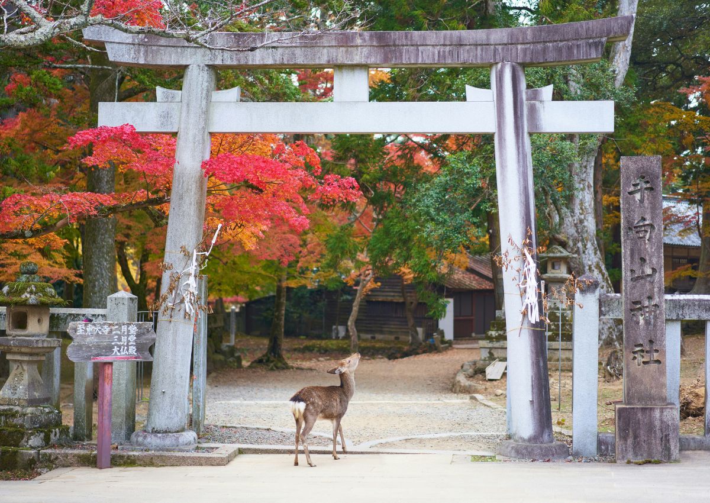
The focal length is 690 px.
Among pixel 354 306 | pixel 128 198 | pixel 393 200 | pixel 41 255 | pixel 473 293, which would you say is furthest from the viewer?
pixel 473 293

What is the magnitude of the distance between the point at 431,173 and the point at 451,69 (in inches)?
179

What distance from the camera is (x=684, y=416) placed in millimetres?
10289

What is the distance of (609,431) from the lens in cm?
1016

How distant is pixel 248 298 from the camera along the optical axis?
103 feet

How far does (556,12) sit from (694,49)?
7.49 m

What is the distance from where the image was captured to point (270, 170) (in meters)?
8.94

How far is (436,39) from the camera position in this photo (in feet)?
27.7

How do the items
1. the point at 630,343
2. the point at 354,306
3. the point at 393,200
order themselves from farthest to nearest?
the point at 354,306
the point at 393,200
the point at 630,343

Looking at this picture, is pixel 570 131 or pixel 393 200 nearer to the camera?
pixel 570 131

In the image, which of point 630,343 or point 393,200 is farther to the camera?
point 393,200

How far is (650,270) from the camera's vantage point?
7.68 m

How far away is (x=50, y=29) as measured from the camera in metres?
6.23

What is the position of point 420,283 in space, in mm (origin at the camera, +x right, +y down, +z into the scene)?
(2447, 1174, 25438)

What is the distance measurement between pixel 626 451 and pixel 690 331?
20.2 m

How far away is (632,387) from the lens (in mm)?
7621

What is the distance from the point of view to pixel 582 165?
65.0ft

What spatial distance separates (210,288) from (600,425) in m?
13.5

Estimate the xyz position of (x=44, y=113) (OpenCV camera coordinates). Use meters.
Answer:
(-6.07, -2.70, 13.40)

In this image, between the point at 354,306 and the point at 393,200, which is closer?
the point at 393,200

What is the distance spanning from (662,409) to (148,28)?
21.9 ft

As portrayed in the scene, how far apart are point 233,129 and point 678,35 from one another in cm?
1963

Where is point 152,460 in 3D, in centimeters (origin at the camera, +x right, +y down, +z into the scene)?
(-233, 240, 787)
